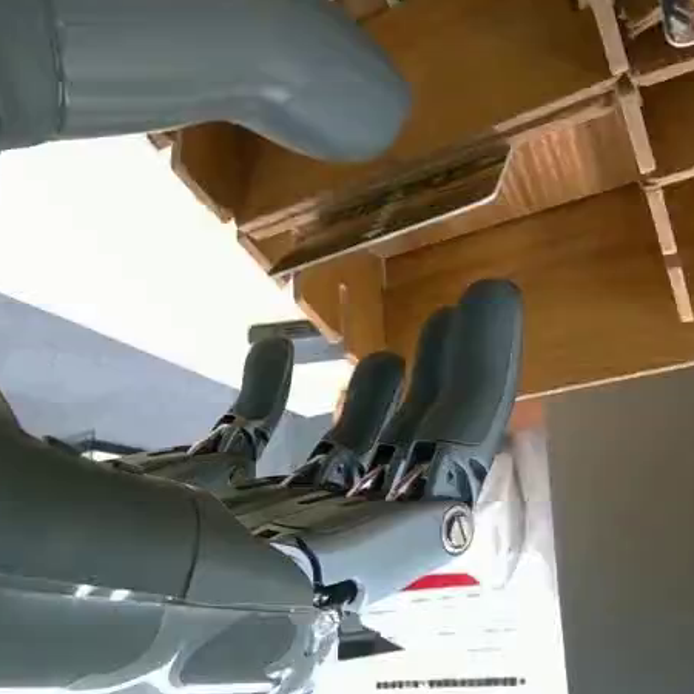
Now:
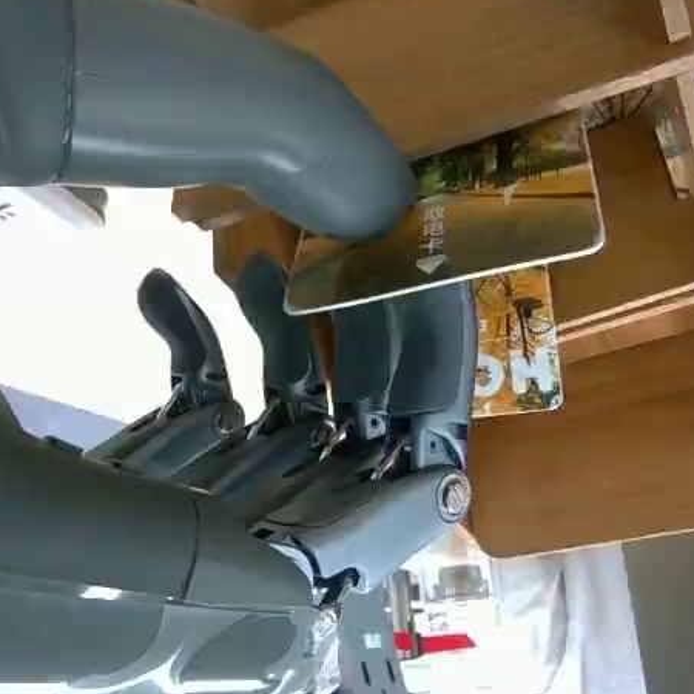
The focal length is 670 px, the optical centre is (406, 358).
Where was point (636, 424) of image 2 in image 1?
[550, 283]
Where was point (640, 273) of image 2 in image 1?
[538, 83]
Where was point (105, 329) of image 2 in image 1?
[27, 202]
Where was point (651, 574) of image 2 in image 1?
[576, 467]
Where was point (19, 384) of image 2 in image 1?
out of view
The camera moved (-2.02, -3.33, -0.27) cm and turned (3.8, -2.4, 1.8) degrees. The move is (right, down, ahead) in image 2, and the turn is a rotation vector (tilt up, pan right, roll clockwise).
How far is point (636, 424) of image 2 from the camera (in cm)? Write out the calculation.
In image 1: (550, 283)
Lens distortion: small
Corrected for the turn = (550, 283) rotated by (-3.8, 2.4, -1.8) degrees = (577, 322)
Parallax in y = 322 − 424 = -102 px
Pixels from centre = 322 − 358 = -36 px
Depth = (focal length × move down − pixels from centre × move ahead) / parallax = (670 × (-3.33) − (-36) × (-0.27)) / (-102) = (-2231.1 − 9.72) / (-102) = -2240.82 / (-102) = 22.0 cm
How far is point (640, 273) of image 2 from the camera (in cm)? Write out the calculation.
In image 1: (538, 83)
Lens distortion: small
Corrected for the turn = (538, 83) rotated by (-3.8, 2.4, -1.8) degrees = (556, 127)
Parallax in y = 127 − 273 = -146 px
Pixels from centre = 127 − 358 = -231 px
Depth = (focal length × move down − pixels from centre × move ahead) / parallax = (670 × (-3.33) − (-231) × (-0.27)) / (-146) = (-2231.1 − 62.37) / (-146) = -2293.47 / (-146) = 15.7 cm
